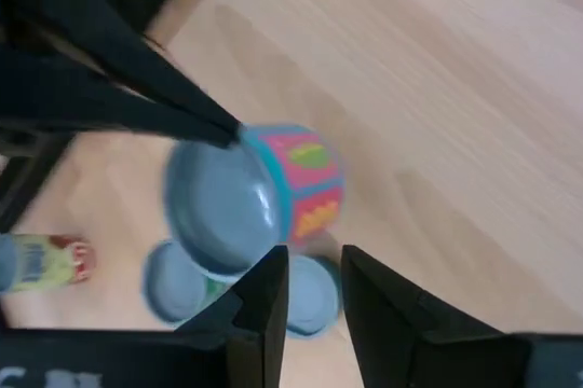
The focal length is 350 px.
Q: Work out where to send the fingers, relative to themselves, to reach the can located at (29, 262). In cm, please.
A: Roughly 27.4 cm left, 13.3 cm down and 22.1 cm forward.
